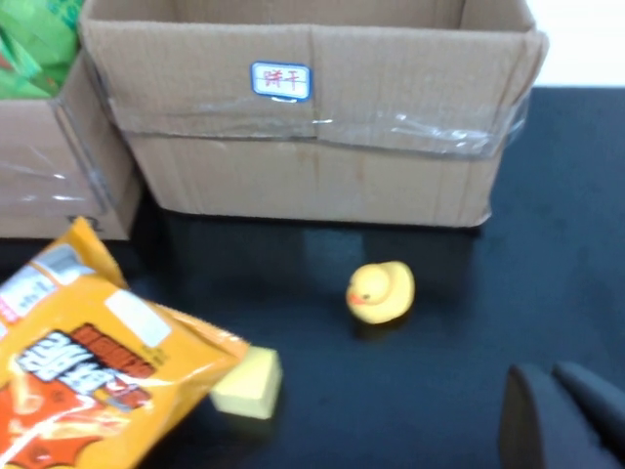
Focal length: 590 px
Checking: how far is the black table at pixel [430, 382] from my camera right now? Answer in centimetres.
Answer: Roughly 41.1 centimetres
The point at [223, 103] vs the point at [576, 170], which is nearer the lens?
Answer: The point at [223, 103]
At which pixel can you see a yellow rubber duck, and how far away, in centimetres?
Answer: [381, 292], 42.1 centimetres
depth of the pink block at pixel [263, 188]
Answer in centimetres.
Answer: Pink block not found
